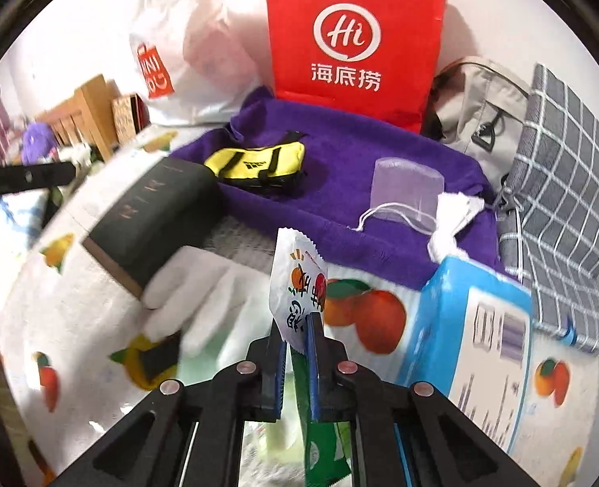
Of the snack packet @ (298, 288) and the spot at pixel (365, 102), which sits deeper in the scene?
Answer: the spot at pixel (365, 102)
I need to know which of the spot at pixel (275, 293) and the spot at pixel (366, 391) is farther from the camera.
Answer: the spot at pixel (275, 293)
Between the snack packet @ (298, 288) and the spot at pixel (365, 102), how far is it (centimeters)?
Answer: 29.5 cm
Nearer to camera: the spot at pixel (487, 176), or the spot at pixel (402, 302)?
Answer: the spot at pixel (402, 302)
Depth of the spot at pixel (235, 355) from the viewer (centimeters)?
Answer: 14.4 cm
